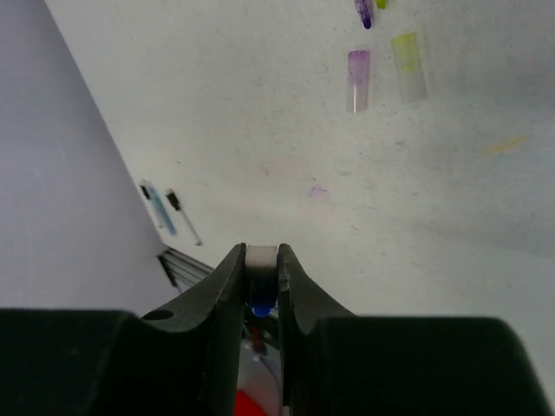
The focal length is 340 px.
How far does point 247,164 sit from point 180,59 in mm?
136

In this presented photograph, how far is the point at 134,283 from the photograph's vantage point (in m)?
0.806

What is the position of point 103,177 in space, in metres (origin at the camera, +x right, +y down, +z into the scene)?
(-0.376, -0.077, 0.728)

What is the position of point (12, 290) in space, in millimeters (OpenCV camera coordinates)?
(-510, 150, 646)

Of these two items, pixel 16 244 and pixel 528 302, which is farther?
pixel 16 244

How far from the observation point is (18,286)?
65.1 centimetres

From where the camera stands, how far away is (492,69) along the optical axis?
0.175 metres

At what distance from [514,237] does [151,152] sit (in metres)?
0.517

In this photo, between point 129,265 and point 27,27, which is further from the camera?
point 129,265

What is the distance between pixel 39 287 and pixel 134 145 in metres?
0.358

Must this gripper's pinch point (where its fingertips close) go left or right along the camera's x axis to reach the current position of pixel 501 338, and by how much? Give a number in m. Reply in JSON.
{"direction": "right", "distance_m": 0.028}

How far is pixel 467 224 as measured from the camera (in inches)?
8.96

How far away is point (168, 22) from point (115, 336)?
0.397 m

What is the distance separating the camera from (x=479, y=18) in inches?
6.64

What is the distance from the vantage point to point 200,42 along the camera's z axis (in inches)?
13.14

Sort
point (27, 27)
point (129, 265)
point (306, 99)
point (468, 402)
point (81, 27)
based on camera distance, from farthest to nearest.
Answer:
1. point (129, 265)
2. point (27, 27)
3. point (81, 27)
4. point (306, 99)
5. point (468, 402)

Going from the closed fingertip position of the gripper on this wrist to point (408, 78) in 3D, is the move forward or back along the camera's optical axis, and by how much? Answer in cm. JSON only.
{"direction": "forward", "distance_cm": 5.8}

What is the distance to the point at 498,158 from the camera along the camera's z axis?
19.4 centimetres

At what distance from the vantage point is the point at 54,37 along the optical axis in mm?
633

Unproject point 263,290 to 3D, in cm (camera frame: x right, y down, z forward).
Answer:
(-0.6, 3.0, 13.0)

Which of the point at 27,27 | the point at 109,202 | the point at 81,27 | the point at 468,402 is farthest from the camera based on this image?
the point at 109,202

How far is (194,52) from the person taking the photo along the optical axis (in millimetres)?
348

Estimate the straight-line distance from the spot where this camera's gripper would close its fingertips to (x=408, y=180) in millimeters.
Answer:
143

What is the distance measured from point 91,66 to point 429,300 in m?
0.615

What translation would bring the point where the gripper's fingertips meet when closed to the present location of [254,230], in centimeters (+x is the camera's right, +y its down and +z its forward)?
(-2.4, 0.7, 29.4)

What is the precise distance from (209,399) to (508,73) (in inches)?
7.84

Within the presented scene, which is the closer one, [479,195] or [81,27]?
[479,195]
